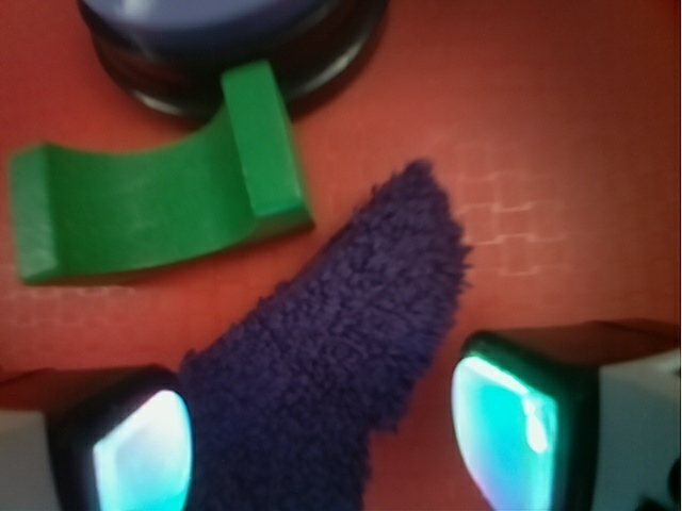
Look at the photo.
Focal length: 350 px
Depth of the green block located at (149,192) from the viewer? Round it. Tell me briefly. Close to 8 centimeters.
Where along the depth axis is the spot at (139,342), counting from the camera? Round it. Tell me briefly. Approximately 9 centimeters.
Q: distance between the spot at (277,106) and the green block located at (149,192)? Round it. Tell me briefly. That's roughly 4 centimeters.
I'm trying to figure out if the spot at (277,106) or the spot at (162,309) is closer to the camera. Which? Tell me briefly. the spot at (277,106)
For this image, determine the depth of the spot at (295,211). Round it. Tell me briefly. The camera is 7 centimeters from the spot at (295,211).
